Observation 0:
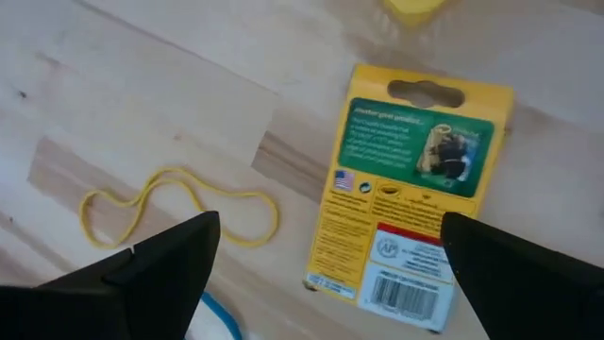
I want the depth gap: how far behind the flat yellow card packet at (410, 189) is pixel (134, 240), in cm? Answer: 6.1 cm
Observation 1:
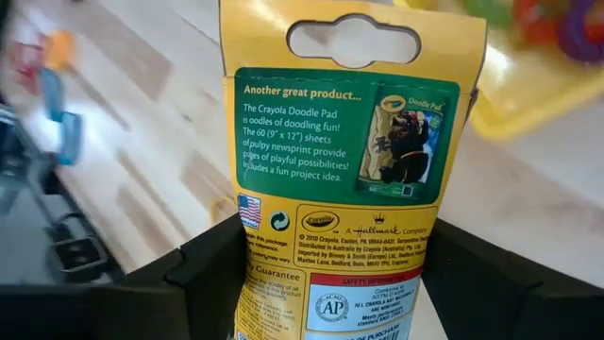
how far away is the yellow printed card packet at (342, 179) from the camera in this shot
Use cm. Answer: 7.7 cm
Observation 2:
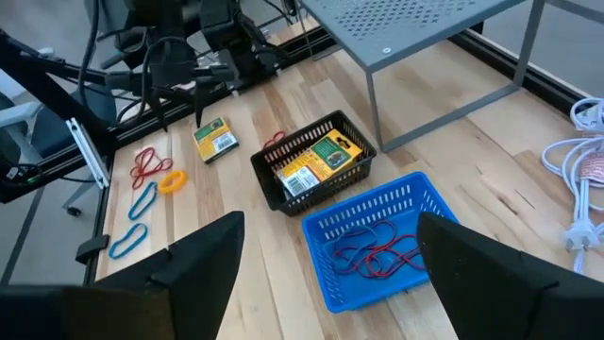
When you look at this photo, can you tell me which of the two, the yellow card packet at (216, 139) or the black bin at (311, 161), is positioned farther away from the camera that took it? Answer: the yellow card packet
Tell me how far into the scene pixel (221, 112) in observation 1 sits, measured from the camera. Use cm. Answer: 27.7 cm
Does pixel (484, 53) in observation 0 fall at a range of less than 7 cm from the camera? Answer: no
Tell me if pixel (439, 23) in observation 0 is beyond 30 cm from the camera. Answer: no
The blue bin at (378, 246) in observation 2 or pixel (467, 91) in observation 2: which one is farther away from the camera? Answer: pixel (467, 91) in observation 2
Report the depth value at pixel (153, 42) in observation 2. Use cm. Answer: 41.4 cm
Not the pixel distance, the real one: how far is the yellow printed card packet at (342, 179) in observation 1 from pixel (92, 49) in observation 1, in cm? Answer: 43.4 cm
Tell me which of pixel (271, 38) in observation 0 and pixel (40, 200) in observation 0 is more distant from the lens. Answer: pixel (40, 200) in observation 0
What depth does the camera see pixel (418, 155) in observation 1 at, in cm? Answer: 7.7 cm
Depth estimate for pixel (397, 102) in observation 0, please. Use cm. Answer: 13.8 cm
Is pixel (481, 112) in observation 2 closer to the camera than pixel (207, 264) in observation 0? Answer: no
